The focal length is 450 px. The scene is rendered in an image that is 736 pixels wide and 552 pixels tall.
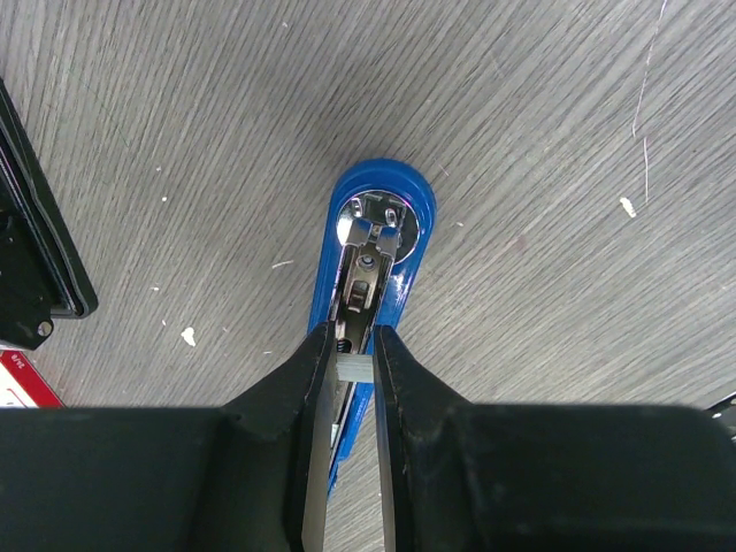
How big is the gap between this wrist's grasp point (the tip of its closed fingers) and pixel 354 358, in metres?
0.011

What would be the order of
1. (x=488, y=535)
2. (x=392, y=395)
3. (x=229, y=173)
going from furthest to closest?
(x=229, y=173), (x=392, y=395), (x=488, y=535)

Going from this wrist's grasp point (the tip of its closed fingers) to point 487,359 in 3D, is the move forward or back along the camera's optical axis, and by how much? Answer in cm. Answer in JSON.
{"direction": "forward", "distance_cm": 4.0}

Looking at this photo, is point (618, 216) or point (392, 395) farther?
point (618, 216)

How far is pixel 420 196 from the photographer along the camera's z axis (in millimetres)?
148

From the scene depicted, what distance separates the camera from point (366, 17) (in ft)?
0.426

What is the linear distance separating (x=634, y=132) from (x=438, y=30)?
0.066 metres

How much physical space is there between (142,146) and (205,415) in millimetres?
155

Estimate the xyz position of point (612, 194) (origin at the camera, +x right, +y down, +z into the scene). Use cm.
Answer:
(8.2, -2.8, 14.6)

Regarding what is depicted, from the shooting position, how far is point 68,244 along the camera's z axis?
0.188m

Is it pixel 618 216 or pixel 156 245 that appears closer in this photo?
pixel 618 216

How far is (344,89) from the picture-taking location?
0.141m

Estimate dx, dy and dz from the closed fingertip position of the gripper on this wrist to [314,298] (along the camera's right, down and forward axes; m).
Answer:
(-0.016, -0.011, 0.029)

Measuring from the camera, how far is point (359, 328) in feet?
0.528

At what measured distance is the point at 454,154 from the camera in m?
0.147

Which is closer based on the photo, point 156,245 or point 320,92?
point 320,92

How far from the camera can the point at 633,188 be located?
0.144m

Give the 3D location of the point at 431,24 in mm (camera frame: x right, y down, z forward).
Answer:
(20, -73, 128)

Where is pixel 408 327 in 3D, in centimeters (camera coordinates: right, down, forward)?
(1.9, 1.9, 18.6)

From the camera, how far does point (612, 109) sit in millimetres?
133

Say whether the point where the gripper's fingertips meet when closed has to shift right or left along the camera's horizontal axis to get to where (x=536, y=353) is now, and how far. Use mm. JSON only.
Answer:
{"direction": "right", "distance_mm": 73}

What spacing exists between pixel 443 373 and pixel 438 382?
0.105m

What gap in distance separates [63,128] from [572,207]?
7.15 inches

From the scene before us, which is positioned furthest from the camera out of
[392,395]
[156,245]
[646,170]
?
[156,245]

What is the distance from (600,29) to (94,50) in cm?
15.5

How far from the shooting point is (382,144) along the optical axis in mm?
148

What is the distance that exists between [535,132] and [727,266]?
0.083m
